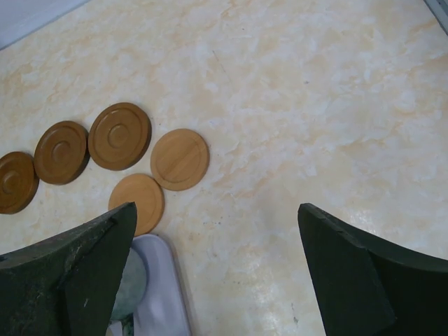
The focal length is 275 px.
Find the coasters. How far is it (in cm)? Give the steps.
Position in the image: (180, 158)
Endpoints: (179, 129), (179, 190)
Apparent size = 190 − 129 = 61 px
Physical size ≈ 8.9 cm
Depth = focal length × physical size / apparent size = 275 × 8.9 / 61 = 40.1 cm
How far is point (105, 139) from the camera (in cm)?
43.0
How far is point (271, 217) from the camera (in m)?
0.339
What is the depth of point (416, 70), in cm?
32.8
